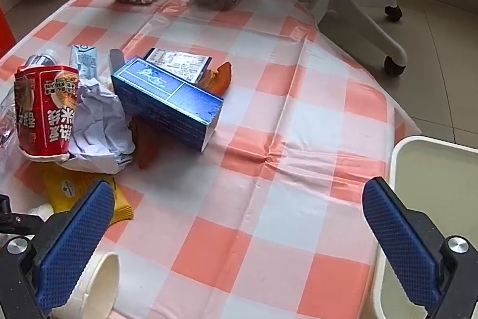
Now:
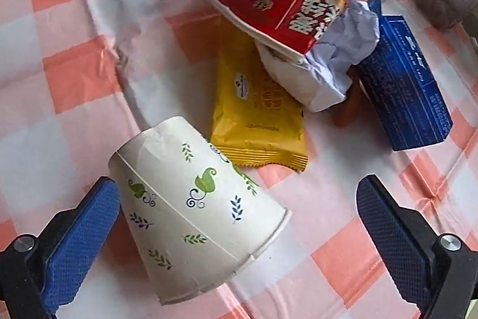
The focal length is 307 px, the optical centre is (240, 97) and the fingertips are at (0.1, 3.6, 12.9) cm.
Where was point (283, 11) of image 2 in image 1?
[42, 134]
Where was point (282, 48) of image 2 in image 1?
[53, 158]
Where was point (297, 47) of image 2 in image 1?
[57, 151]
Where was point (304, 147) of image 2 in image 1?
[124, 200]
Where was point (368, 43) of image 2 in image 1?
[113, 103]
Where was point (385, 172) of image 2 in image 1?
[205, 173]
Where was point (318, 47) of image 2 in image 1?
[88, 132]
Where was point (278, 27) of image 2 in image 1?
[46, 145]
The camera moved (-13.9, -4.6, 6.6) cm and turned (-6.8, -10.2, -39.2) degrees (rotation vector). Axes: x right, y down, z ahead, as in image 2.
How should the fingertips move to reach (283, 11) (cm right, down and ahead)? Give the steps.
Same point in image 1: (42, 134)
Lens distortion: too large to triangulate
Depth by eye ≈ 19.2 cm
Right of the camera ≈ 2.8 cm
Down from the camera ≈ -5.6 cm
From the fingertips = (right, down, depth) - fingertips = (2.8, -5.6, 19.2) - (0.1, 3.6, 12.9) = (2.7, -9.2, 6.3) cm
Between the fingers? no
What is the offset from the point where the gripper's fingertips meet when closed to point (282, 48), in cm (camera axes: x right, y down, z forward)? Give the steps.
Same point in image 1: (53, 158)
Lens distortion: too large to triangulate
Depth by eye ≈ 18.8 cm
Right of the camera = (x - centre x) × depth / focal length = (282 - 240) × 18.8 / 307 = 2.6 cm
Down from the camera = (y - centre y) × depth / focal length = (48 - 97) × 18.8 / 307 = -3.0 cm
From the fingertips = (right, down, depth) - fingertips = (2.6, -3.0, 18.8) - (0.1, 3.6, 12.9) = (2.5, -6.6, 5.9) cm
Between the fingers? no
